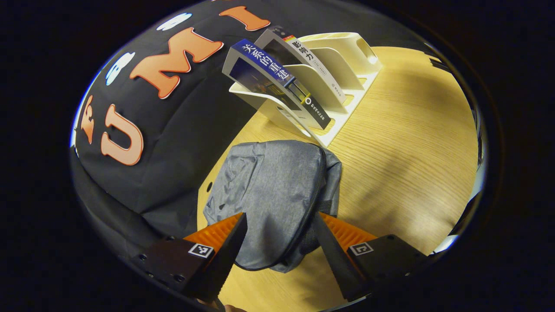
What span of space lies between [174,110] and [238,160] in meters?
0.411

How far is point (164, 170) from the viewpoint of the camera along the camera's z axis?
0.543 metres

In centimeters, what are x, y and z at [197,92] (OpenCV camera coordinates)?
(-33.5, -32.2, 45.5)

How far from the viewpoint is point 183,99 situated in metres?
0.440

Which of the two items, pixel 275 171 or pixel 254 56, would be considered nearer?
pixel 254 56

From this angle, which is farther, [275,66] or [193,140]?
[193,140]

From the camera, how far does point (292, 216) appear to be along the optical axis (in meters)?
0.178

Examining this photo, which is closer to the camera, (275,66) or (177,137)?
(275,66)

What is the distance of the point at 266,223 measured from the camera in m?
0.198

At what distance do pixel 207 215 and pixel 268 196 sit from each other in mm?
280

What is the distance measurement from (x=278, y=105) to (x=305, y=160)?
106 millimetres

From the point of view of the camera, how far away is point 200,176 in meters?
0.678

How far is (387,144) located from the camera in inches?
6.63

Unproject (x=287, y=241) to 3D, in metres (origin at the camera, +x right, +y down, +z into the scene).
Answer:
(0.014, 0.128, 0.157)

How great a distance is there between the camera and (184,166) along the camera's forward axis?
60.1 centimetres

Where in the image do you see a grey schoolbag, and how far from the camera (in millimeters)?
(273, 190), 232 millimeters

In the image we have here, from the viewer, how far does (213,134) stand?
1.988 ft

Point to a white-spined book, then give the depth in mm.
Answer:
(310, 63), 199 mm

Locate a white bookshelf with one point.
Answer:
[317,88]

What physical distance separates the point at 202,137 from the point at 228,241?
618 millimetres

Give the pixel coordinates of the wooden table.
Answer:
[407,156]

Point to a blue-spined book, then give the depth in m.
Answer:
(269, 71), 0.179 m
